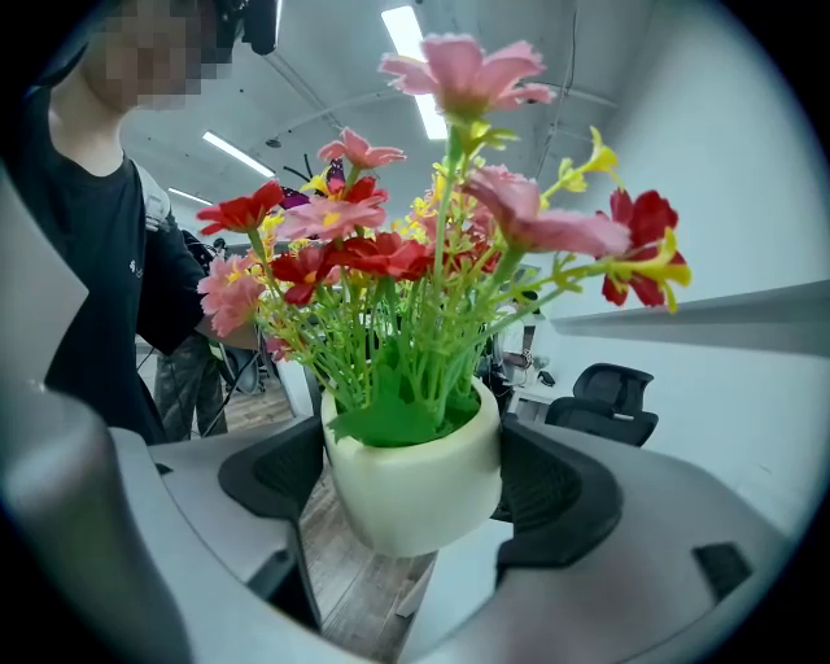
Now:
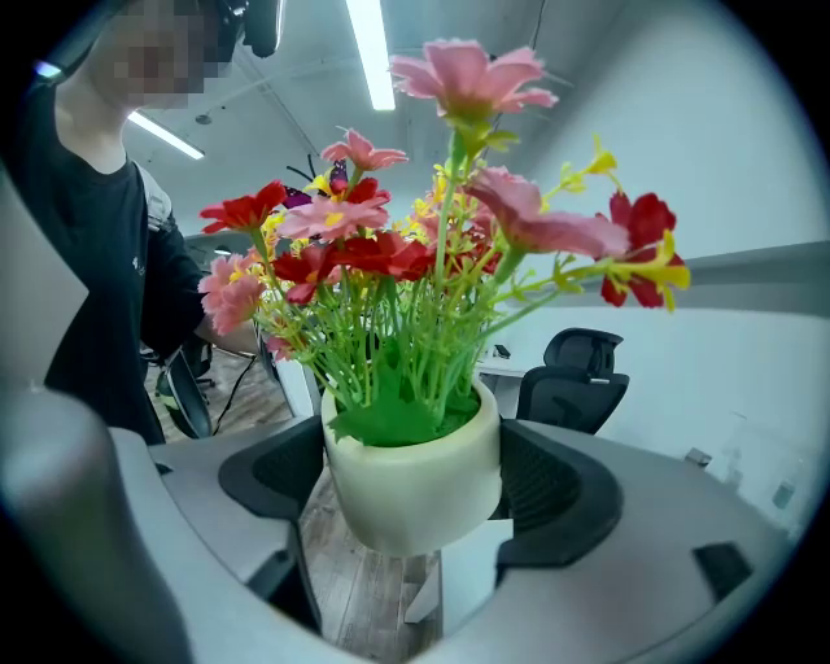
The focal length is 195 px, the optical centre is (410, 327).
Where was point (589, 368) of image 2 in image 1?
[616, 404]
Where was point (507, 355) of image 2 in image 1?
[551, 384]
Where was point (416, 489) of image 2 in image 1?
moved
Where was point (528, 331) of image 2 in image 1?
[575, 360]
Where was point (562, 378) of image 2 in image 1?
[586, 409]
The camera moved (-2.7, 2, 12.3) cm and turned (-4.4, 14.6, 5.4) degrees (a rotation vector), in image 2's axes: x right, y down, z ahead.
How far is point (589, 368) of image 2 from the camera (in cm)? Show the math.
Match in image 1: (616, 404)
Lens distortion: too large to triangulate
Estimated depth ≈ 54.5 cm
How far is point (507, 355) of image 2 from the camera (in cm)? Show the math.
Match in image 1: (551, 384)
Lens distortion: too large to triangulate
Estimated depth ≈ 209.5 cm
